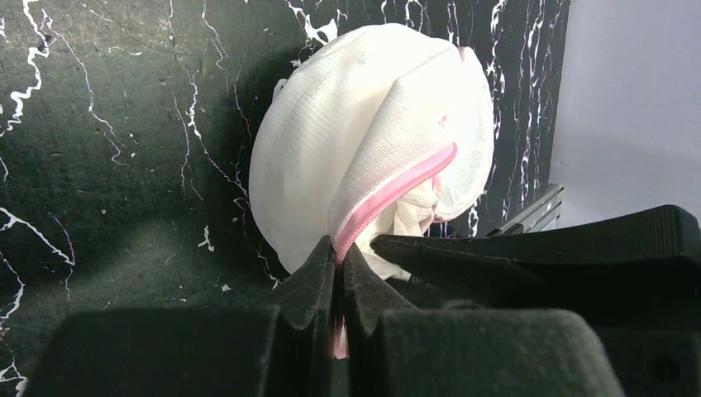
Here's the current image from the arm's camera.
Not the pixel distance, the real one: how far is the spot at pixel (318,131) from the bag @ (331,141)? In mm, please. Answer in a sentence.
Taking depth into account, the spot at pixel (318,131) and the bag @ (331,141) are 7 mm apart.

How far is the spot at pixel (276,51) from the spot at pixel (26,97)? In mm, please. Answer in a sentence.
The actual distance between the spot at pixel (276,51) and the spot at pixel (26,97) is close to 121 mm.

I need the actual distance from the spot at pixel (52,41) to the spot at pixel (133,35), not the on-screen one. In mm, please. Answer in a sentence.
The vector from the spot at pixel (52,41) to the spot at pixel (133,35) has a length of 30 mm.

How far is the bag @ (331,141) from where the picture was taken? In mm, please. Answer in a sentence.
The camera's distance to the bag @ (331,141) comes out to 154 mm.

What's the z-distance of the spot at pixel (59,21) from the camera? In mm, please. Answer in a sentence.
Relative to the camera, the spot at pixel (59,21) sits at a depth of 142 mm.

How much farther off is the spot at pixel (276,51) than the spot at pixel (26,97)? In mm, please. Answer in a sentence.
The spot at pixel (276,51) is farther from the camera than the spot at pixel (26,97) by 72 mm.

